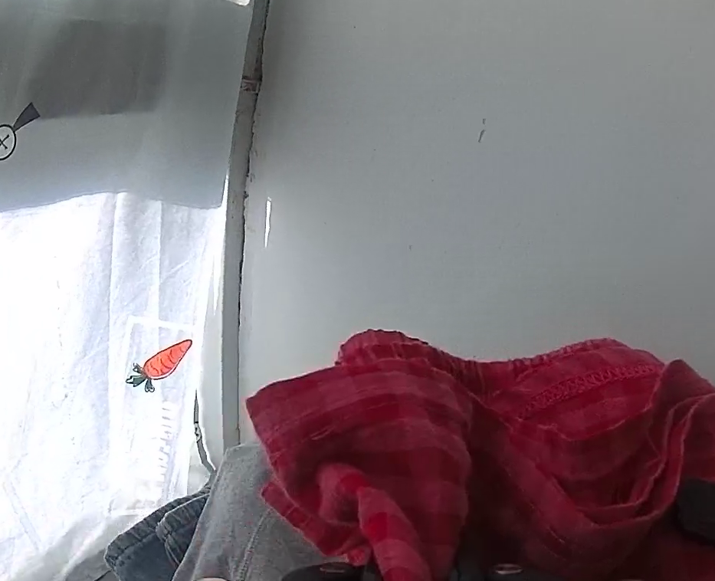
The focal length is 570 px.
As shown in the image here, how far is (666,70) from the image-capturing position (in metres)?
0.298

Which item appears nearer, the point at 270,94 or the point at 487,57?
the point at 487,57

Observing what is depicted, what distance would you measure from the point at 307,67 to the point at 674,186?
0.304m

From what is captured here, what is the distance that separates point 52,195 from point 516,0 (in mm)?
349

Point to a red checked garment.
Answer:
(500,449)

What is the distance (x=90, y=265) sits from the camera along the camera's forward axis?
0.422 meters

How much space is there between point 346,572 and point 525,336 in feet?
1.022

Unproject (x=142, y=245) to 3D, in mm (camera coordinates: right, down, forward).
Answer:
(-179, -43, 457)

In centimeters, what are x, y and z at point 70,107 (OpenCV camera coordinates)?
(-20.8, -14.1, 36.7)

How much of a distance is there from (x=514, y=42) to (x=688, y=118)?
126 mm

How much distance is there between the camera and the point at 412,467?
0.120 metres

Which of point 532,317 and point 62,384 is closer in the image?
point 532,317

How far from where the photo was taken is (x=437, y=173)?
0.408 m

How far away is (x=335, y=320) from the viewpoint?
0.493m

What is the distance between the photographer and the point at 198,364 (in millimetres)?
531

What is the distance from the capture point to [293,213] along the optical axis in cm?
50.2

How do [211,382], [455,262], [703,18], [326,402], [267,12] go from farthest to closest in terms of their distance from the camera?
[211,382]
[267,12]
[455,262]
[703,18]
[326,402]

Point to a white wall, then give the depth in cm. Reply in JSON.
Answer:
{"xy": [616, 119], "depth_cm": 32.3}

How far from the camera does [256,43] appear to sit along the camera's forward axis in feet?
1.571
